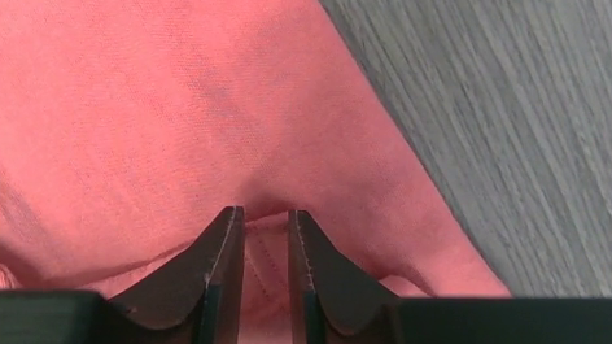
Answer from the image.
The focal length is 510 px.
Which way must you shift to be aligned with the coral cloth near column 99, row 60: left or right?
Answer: My answer: left.
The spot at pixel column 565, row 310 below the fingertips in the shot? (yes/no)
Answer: Yes.
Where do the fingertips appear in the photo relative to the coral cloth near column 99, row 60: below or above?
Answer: The fingertips appear below the coral cloth near column 99, row 60 in the photo.
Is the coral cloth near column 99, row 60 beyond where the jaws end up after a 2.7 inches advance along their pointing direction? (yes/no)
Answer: no
